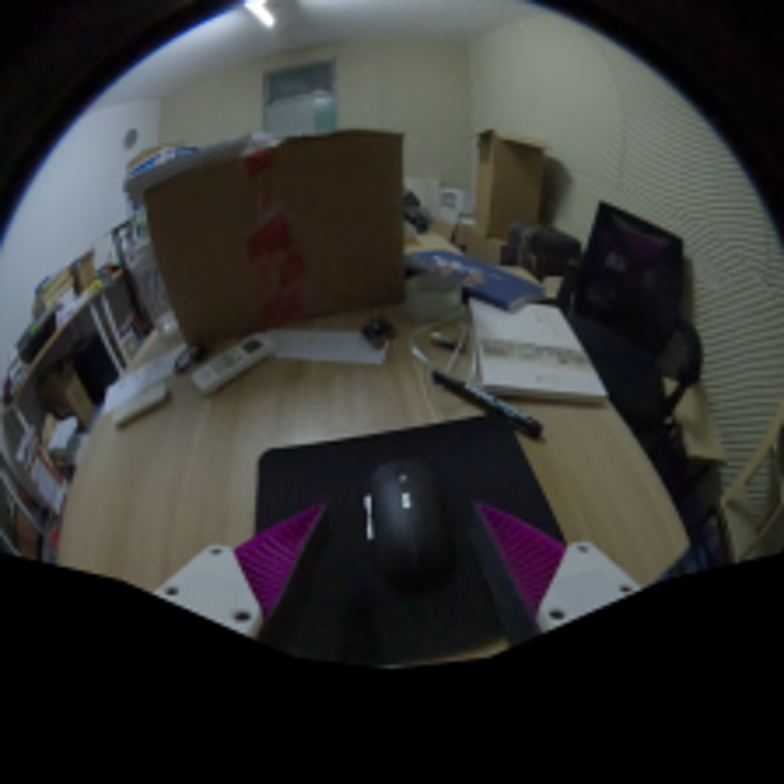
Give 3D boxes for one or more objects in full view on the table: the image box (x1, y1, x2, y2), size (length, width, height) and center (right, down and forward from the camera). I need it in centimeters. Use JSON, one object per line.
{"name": "black pen", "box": [434, 371, 542, 438], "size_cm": [13.6, 1.6, 1.6], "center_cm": [10.4, 1.4, 32.7]}

